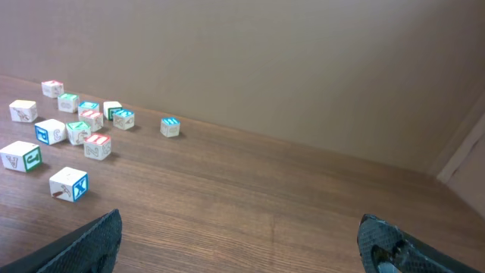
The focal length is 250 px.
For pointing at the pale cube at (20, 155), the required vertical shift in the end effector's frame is down.
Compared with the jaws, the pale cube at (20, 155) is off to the left.
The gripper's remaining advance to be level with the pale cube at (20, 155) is 8 in.
